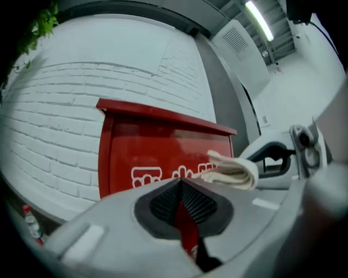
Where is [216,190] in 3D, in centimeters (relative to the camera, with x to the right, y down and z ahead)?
(3.5, 4.7, 6.1)

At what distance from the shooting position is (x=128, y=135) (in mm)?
118

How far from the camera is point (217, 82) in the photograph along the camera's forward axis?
575mm

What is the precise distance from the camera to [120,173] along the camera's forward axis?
0.10m

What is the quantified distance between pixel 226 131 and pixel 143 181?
0.808ft

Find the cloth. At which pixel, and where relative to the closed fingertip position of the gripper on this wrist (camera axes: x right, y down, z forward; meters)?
(233,170), offset (0.059, -0.015, -0.029)

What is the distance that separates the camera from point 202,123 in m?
0.17

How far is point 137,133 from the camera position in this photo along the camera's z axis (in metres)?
0.12

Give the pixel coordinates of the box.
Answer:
(152, 152)

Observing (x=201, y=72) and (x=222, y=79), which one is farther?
(x=201, y=72)

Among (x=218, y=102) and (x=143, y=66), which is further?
(x=218, y=102)

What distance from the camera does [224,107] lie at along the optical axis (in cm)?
51.2

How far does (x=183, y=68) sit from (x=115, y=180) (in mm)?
858

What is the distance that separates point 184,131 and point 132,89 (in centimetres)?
40.2

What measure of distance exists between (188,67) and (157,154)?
0.88 meters

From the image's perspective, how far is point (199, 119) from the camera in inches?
6.87

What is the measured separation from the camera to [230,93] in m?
0.47

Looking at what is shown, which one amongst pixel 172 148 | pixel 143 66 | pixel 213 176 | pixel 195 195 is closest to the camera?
pixel 195 195

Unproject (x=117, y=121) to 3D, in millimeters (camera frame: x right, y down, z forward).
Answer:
(-96, -26, 115)
